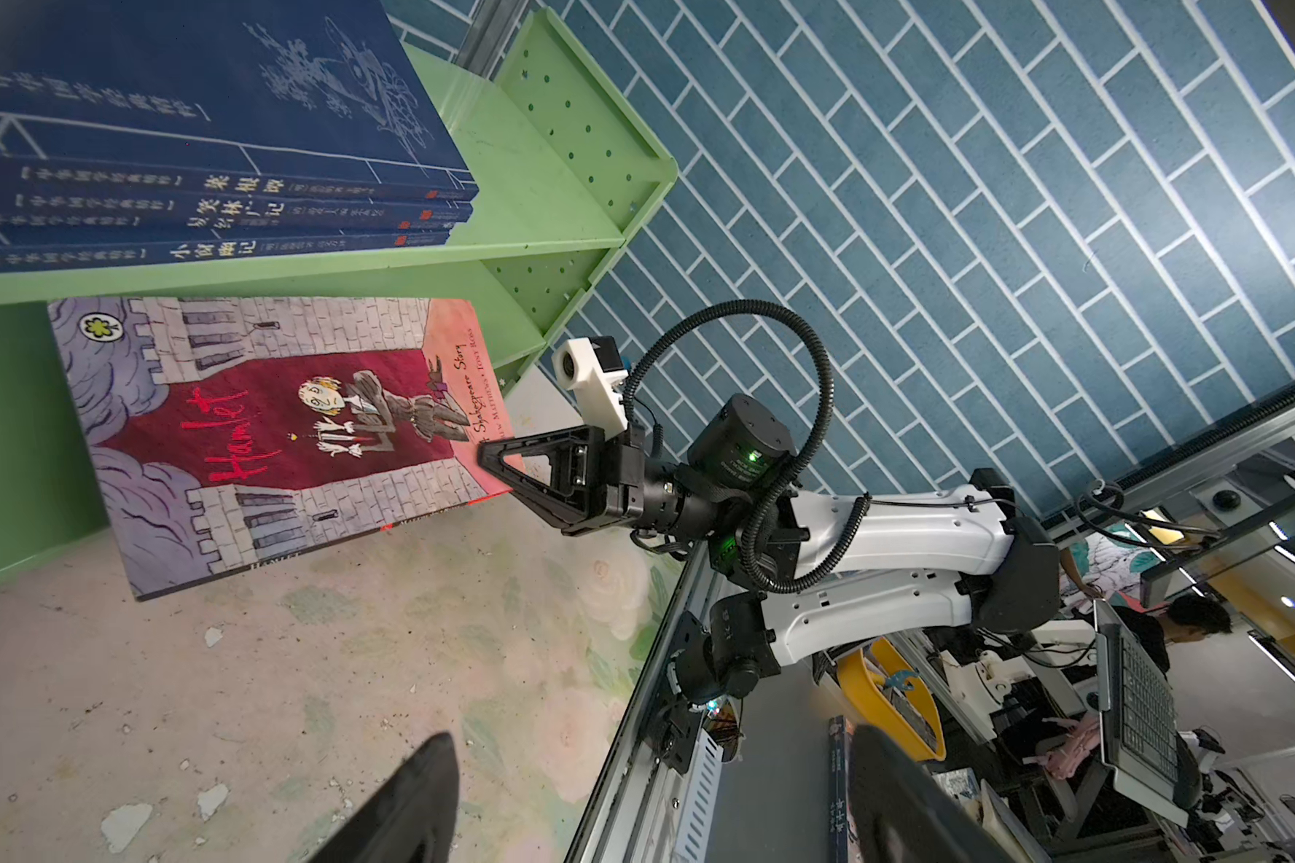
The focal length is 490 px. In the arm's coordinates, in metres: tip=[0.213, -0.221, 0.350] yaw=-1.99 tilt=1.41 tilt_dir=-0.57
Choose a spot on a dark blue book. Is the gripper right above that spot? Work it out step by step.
Dark blue book: at (167, 90)
Spot straight below the gripper: below the image
Offset right in the image ≈ -0.156 m
Offset up in the image ≈ 0.126 m
Image right, in the arm's axes = (cos(yaw), sin(yaw)) = (cos(-1.99), sin(-1.99)) = (-0.407, -0.913)
Image up, in the arm's axes = (-sin(yaw), cos(yaw)) = (0.913, -0.407)
Move = offset right × image right + offset up × image up = -0.156 × (-0.407, -0.913) + 0.126 × (0.913, -0.407) = (0.179, 0.091) m
Target = tip + move = (0.213, -0.221) + (0.179, 0.091) = (0.392, -0.130) m
Length of the move = √(0.179² + 0.091²) = 0.201 m
Lined up (within 0.02 m)? 0.201 ≥ 0.02, so no
